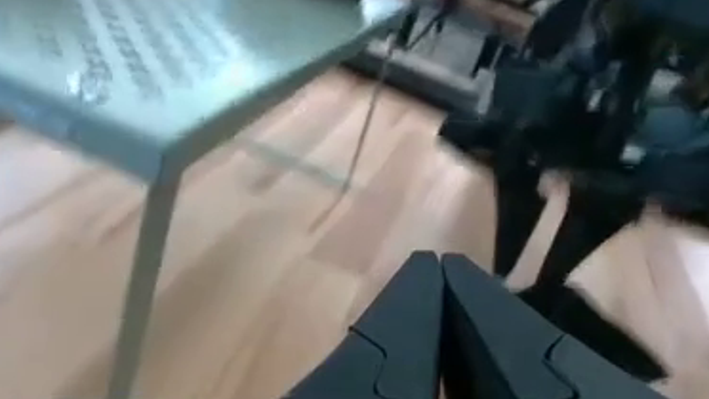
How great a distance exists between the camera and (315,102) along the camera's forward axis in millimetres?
612

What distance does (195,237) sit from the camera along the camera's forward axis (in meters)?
0.371

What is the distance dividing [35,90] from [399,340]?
12.2 cm

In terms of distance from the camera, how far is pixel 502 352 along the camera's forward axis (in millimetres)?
71

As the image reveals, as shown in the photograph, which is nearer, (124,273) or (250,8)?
(250,8)

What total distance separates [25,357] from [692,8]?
0.352 metres

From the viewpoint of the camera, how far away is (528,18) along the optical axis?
157.3 centimetres

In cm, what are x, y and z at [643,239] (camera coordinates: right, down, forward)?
(27.8, 3.8, 57.8)

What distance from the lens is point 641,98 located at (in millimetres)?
347

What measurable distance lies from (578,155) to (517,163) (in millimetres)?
47

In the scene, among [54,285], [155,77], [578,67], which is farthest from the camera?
[578,67]

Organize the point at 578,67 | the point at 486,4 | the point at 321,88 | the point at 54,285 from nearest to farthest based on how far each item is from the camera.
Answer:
the point at 54,285 → the point at 578,67 → the point at 321,88 → the point at 486,4

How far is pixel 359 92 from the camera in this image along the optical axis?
681 mm

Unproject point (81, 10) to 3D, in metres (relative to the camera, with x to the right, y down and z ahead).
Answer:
(-0.090, -0.062, 0.207)

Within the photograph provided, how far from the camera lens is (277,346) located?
12.43 inches

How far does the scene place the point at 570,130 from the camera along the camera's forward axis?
355 mm

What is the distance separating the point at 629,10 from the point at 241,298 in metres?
0.262

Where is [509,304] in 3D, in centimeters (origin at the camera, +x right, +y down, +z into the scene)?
(2.1, 1.4, 8.3)

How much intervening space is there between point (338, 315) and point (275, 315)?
0.121ft

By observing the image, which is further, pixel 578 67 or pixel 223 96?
pixel 578 67

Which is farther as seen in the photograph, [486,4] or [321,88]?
[486,4]

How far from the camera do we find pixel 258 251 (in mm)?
378
